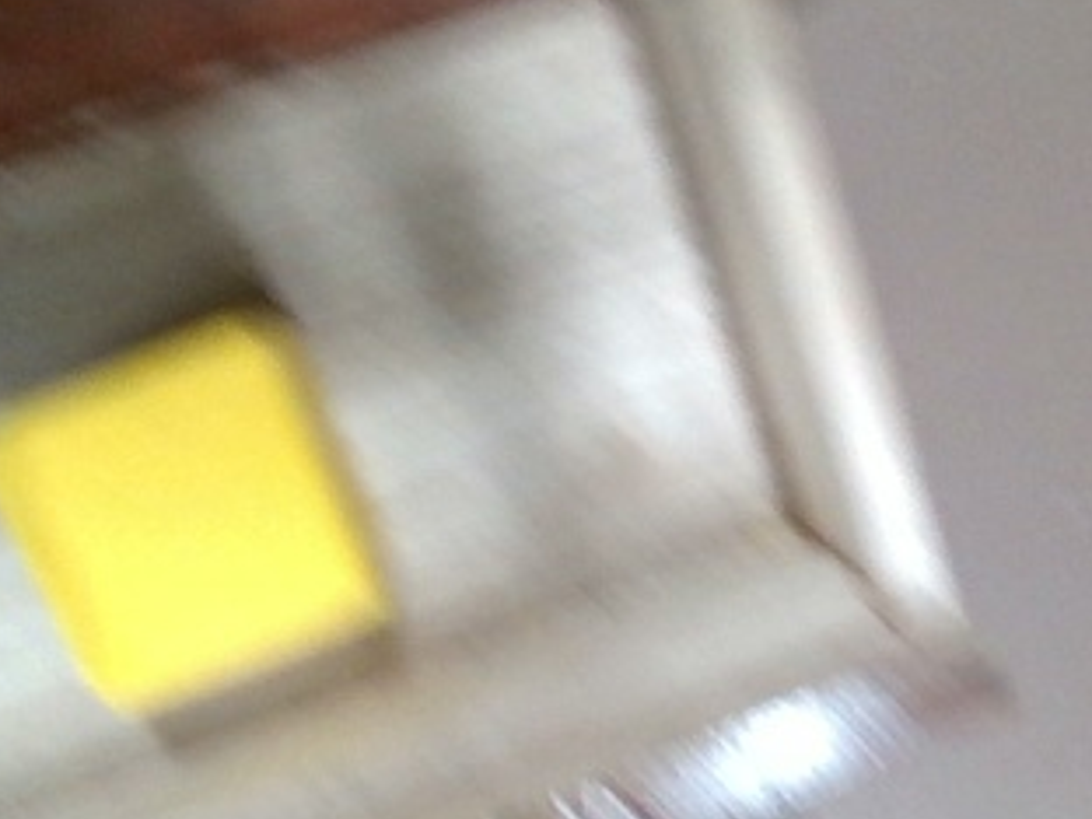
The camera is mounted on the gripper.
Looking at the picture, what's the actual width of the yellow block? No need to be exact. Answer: around 2 in
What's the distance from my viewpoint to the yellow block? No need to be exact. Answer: around 9 in
